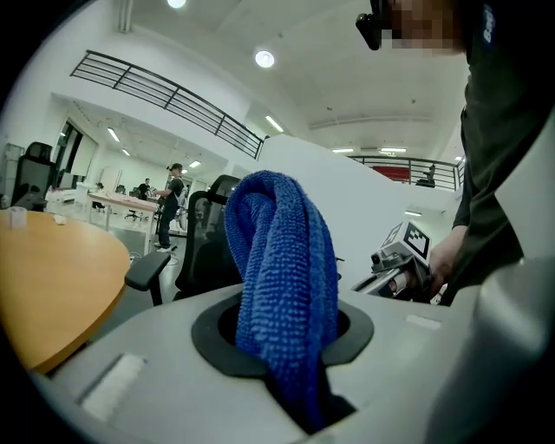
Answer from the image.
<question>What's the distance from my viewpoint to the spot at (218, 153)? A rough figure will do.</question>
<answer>Roughly 316 cm</answer>
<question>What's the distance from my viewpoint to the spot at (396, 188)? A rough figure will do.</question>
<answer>Roughly 171 cm</answer>
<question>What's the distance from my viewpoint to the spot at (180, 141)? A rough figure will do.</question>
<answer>Roughly 261 cm</answer>
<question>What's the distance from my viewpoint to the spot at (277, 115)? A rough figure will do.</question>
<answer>Roughly 431 cm</answer>
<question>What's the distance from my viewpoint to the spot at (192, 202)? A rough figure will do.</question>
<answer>Roughly 62 cm</answer>
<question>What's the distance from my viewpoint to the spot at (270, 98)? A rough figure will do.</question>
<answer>Roughly 377 cm</answer>
